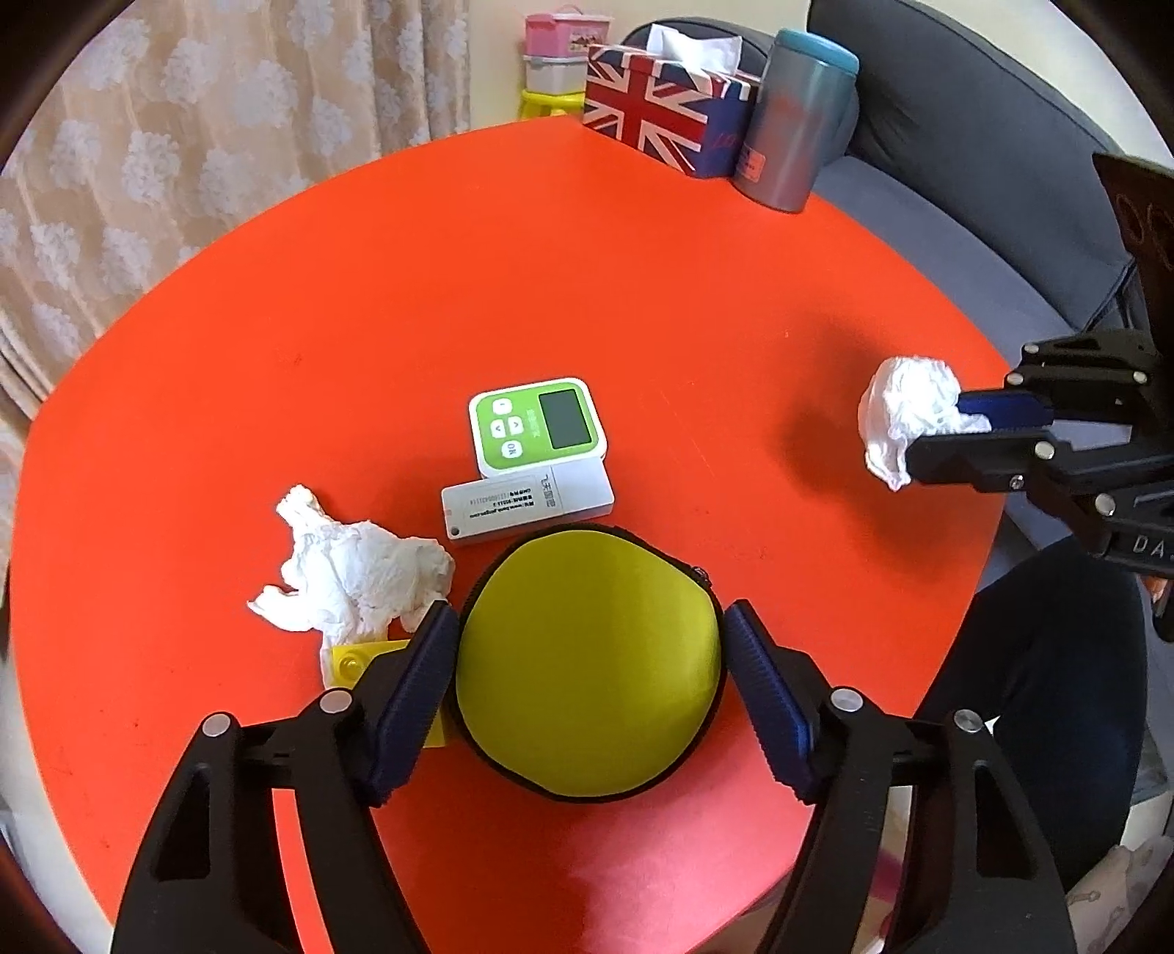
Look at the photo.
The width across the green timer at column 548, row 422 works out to 47 millimetres.
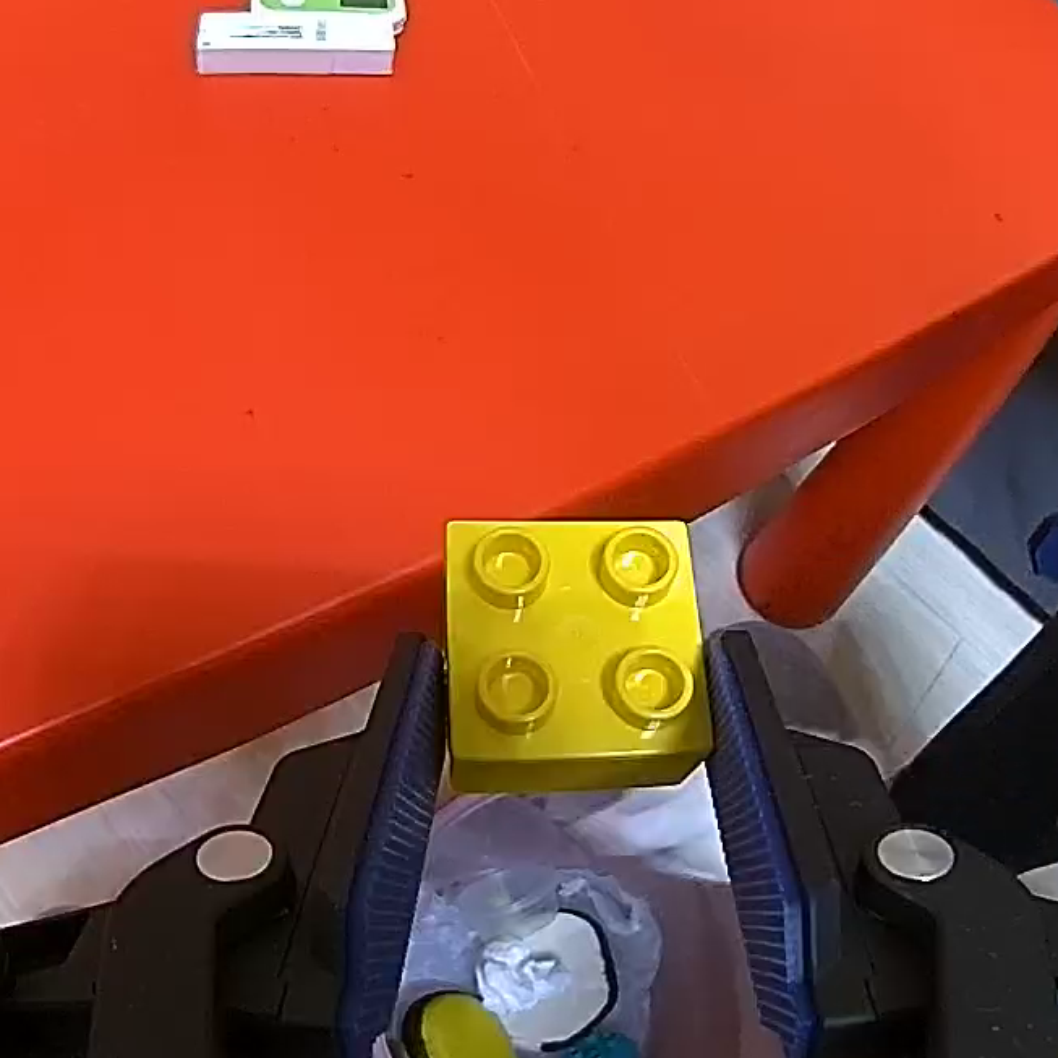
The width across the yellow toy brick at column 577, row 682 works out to 31 millimetres.
